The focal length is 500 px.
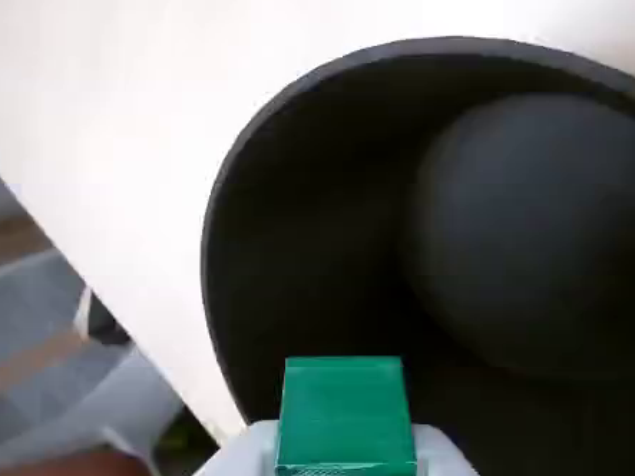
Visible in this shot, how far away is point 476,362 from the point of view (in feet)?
0.666

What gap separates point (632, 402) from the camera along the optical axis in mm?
169

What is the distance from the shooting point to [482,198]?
186mm

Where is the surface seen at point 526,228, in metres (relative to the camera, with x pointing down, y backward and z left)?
(-0.003, -0.181, -0.073)

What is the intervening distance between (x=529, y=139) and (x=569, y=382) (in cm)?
8.9

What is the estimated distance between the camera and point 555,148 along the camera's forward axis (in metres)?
0.168

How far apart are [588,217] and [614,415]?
0.066m

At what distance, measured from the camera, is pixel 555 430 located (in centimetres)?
17.8

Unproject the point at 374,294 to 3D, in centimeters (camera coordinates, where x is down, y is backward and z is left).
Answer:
(2.3, -20.5, -2.3)

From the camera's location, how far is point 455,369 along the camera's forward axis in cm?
20.2

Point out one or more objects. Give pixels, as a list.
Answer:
- wide matte black pot (291, 257)

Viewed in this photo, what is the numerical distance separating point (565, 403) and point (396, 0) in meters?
0.157

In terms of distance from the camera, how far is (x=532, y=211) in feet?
0.584

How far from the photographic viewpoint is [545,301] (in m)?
0.184

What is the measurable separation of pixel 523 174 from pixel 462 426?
0.093m
